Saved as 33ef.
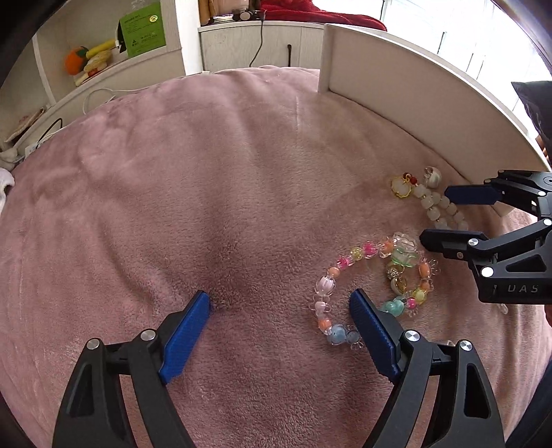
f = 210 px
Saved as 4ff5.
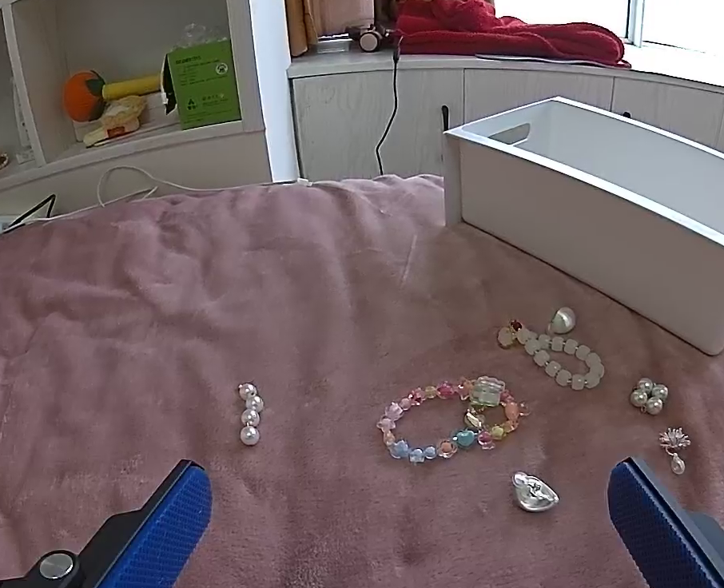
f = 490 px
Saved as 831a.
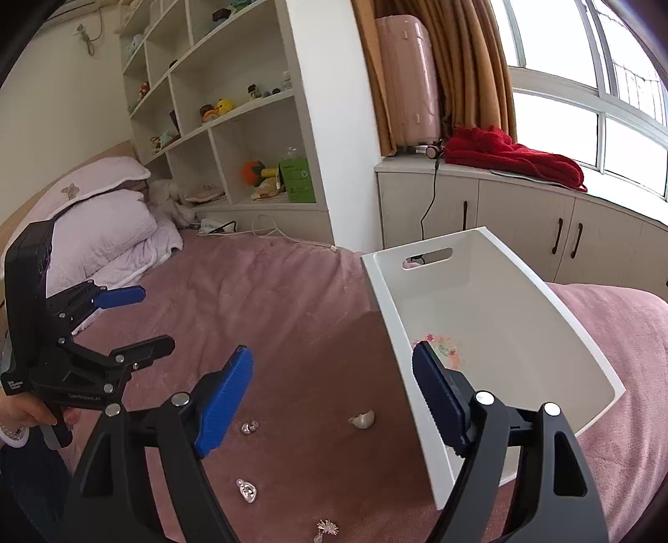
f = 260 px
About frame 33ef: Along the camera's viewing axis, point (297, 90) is two hundred eighteen millimetres out.
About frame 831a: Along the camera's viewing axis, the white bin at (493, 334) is two hundred eighty-eight millimetres out.
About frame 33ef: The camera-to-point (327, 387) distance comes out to eighty-six millimetres.
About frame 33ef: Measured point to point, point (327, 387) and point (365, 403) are twenty-six millimetres apart.
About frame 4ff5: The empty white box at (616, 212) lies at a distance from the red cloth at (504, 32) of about eight hundred thirty millimetres.
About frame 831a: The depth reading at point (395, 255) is three hundred thirty-two millimetres.
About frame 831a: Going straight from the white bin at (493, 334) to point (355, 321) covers two hundred millimetres.
